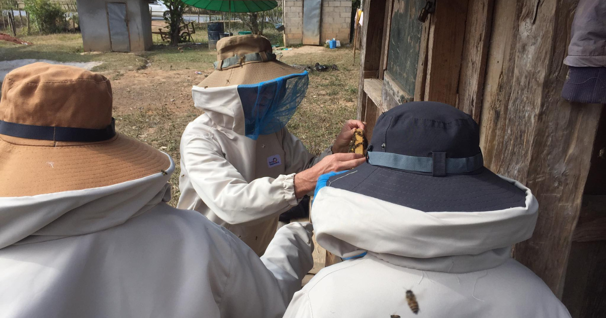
* **sensor-to-white sleeve located at 233,185 distance:** 1.601 m
* **camera depth of the tan bucket hat located at 245,61:** 1.790 m
* **range to point 405,218:** 0.951 m
* **real distance the navy blue bucket hat located at 428,163 to the white sleeve located at 233,185:** 0.722 m
